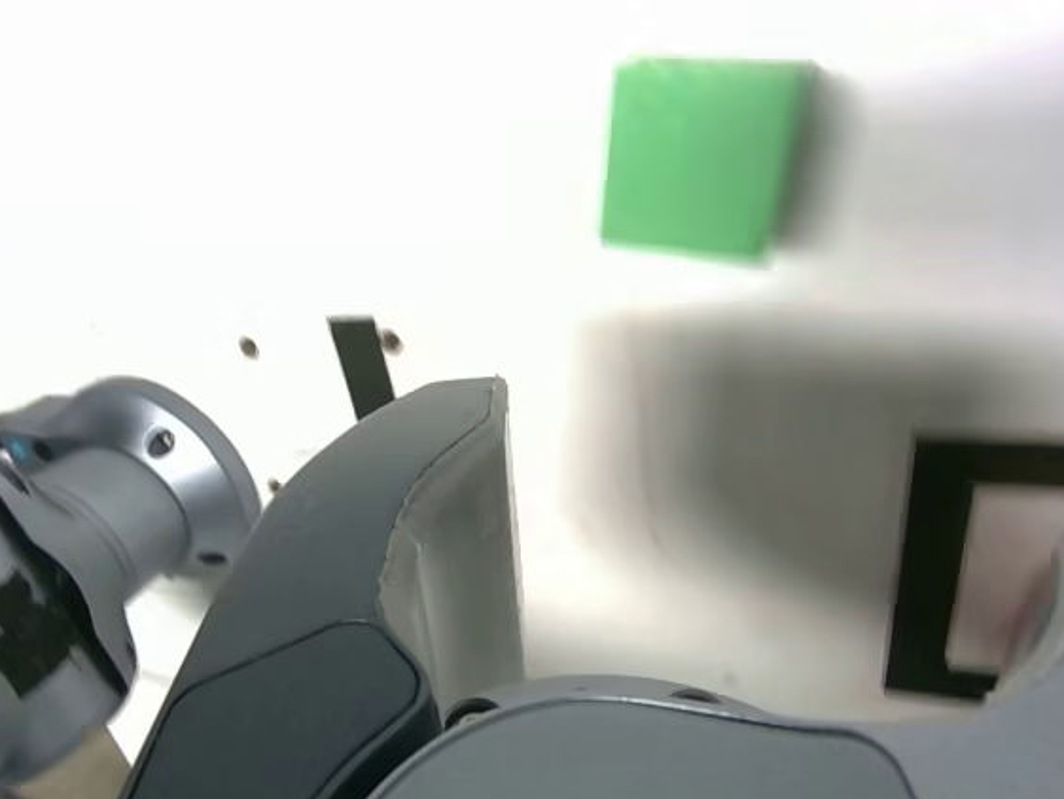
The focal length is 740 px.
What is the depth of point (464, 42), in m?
0.20
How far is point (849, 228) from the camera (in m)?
0.19
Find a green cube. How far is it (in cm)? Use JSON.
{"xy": [703, 154], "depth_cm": 16.1}
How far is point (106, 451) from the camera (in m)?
0.31
